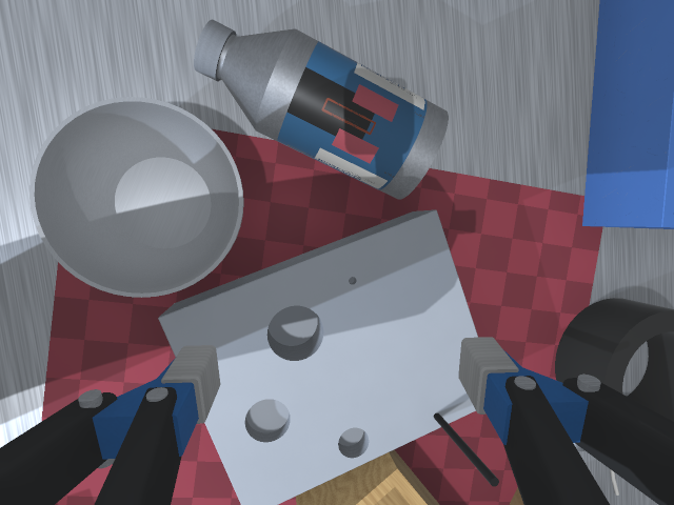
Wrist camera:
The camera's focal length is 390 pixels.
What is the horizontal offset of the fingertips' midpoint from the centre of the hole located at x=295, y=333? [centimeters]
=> 2.8
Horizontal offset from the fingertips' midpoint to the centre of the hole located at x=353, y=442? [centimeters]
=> 10.7
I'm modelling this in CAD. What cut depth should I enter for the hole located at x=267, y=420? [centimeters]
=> 1.1
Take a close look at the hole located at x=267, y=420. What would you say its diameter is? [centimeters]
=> 2.8
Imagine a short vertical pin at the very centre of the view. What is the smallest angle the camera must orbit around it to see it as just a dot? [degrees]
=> 11
